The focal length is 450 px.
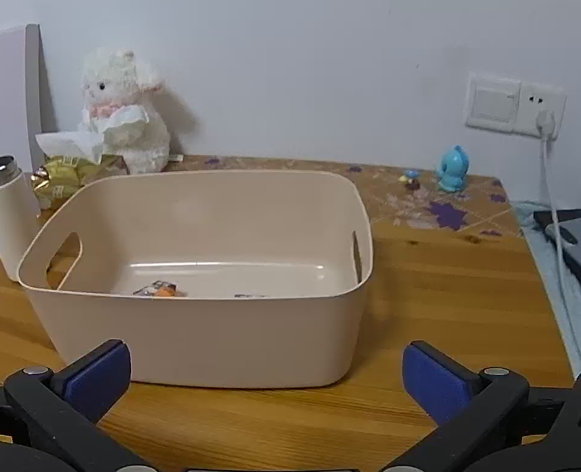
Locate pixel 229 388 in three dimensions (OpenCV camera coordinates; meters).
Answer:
(-0.052, 0.133, 0.377)

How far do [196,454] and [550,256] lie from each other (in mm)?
577

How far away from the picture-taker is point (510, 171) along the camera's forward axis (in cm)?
72.2

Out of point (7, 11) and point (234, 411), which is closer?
point (234, 411)

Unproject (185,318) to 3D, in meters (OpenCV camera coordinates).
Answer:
(-0.074, 0.059, 0.311)

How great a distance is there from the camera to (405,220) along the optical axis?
2.002 ft

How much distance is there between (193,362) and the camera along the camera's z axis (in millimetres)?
344

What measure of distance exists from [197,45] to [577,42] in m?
0.63

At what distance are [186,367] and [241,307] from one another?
91mm

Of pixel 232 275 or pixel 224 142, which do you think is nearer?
pixel 232 275

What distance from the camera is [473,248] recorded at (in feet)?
1.81

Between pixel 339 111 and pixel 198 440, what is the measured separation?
0.56 meters

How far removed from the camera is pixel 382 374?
38.9cm

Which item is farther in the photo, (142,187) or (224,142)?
(224,142)

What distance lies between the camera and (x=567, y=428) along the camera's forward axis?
64 mm

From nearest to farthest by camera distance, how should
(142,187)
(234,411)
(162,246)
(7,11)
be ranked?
(234,411) → (142,187) → (162,246) → (7,11)

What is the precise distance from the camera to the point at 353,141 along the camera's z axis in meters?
0.75

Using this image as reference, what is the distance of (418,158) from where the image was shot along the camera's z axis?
0.74 meters

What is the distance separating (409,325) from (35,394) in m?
0.41

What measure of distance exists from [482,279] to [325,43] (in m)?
0.43

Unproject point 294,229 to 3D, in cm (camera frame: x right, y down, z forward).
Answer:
(0.5, -0.7, 49.7)

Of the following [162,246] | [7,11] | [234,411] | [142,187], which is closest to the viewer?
[234,411]

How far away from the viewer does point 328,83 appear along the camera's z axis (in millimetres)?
701
